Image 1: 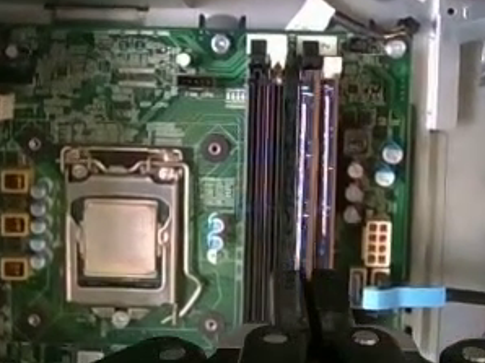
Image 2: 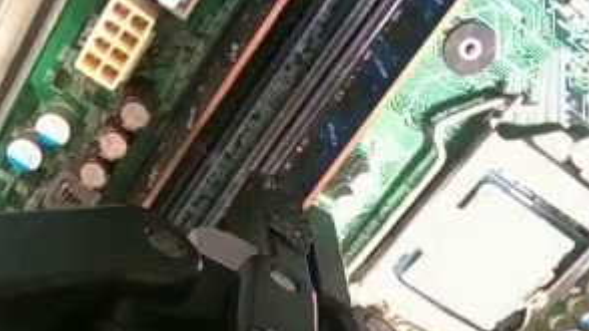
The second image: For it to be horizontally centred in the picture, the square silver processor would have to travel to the left.
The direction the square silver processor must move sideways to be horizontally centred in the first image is right.
